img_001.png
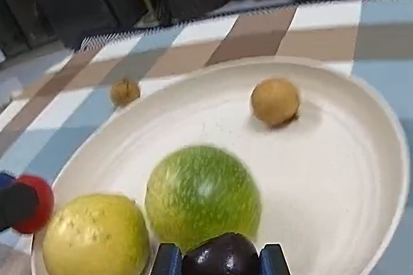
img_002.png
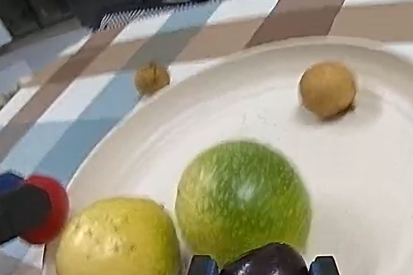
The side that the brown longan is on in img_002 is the right.
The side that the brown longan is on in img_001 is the right.
